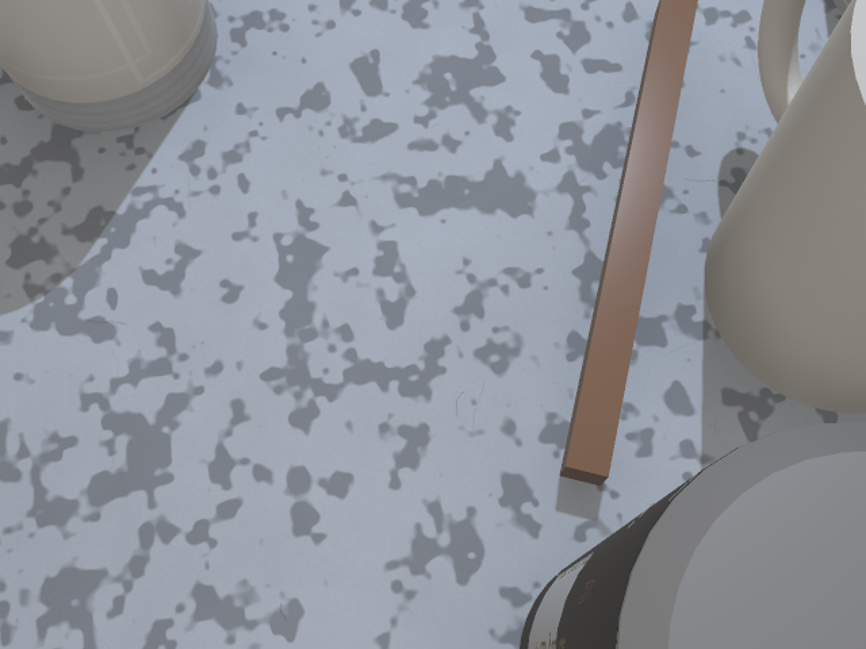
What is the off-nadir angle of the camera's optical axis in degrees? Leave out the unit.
20
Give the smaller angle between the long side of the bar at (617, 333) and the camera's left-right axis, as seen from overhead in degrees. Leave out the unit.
76
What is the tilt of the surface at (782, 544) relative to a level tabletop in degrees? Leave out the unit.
0
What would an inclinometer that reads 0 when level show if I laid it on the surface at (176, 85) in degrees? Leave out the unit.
90
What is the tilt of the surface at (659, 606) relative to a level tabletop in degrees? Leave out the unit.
45
